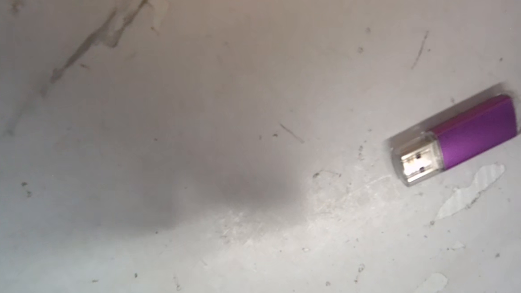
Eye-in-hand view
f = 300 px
What's the z-distance of the purple usb flash drive from the camera in millimeters? A rough figure will do.
=> Approx. 115 millimetres.
How wide is the purple usb flash drive, so I know how far to open the claw in millimeters? A rough figure will do.
=> Approx. 20 millimetres.
